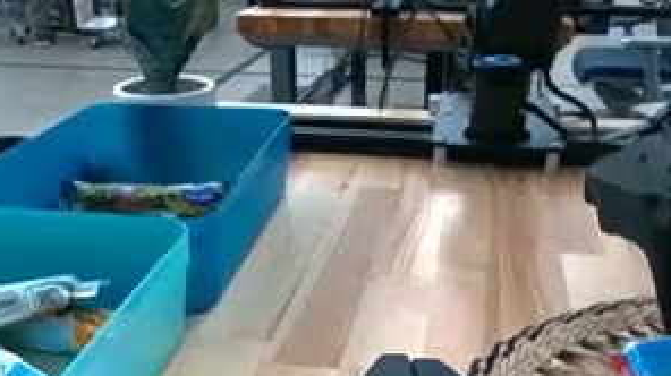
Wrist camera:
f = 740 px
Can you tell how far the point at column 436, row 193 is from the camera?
65.3 centimeters

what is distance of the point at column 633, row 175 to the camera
34.4 centimeters

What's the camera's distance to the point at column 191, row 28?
69.8 centimeters

